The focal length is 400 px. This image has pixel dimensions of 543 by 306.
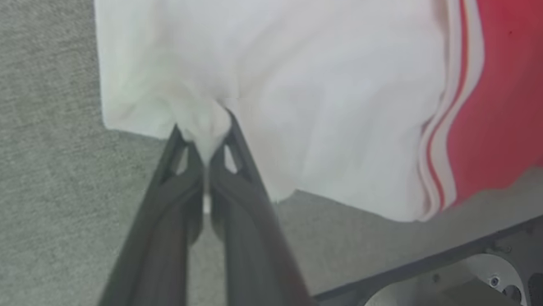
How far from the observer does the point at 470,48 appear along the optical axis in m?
0.127

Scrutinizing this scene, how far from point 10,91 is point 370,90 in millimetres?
106

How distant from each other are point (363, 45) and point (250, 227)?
0.234 ft

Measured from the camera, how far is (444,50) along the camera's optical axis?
0.411ft

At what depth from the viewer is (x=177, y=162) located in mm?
85

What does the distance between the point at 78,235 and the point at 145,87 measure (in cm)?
5.4

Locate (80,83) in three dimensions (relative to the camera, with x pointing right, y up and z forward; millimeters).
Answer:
(-56, 20, 111)

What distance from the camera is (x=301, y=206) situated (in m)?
0.148

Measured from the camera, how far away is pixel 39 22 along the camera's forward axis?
103 mm

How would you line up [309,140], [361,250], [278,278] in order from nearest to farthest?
[278,278], [309,140], [361,250]

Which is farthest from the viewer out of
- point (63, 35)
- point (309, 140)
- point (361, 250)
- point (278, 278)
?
point (361, 250)

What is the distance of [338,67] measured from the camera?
0.389ft

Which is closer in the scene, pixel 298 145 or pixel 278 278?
pixel 278 278

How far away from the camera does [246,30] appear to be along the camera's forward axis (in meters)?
0.114

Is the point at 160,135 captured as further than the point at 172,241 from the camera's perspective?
Yes

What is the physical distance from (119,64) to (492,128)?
123 mm

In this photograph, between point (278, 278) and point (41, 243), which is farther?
point (41, 243)

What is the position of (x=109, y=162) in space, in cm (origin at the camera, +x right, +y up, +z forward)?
(-5.0, -0.3, 12.1)

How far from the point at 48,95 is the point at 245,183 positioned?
0.233 feet

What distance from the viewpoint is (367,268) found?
0.565ft

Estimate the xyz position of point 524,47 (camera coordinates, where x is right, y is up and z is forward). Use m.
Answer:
(0.082, 0.034, 0.135)

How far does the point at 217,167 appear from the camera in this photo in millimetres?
83

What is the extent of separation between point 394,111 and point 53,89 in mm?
103
